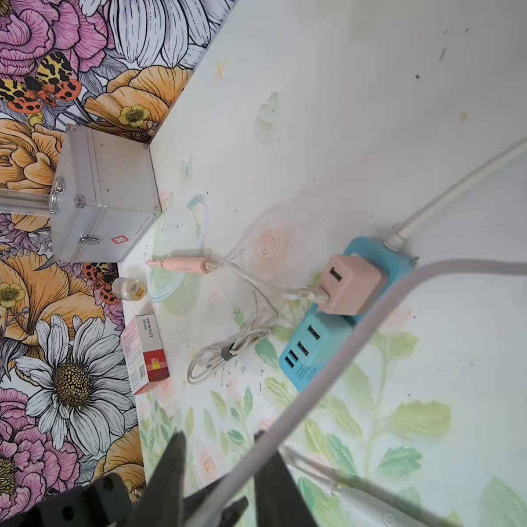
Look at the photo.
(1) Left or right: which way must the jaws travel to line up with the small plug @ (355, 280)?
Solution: I'm going with right.
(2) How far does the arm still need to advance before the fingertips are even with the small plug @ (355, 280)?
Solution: 13.3 centimeters along the approach axis.
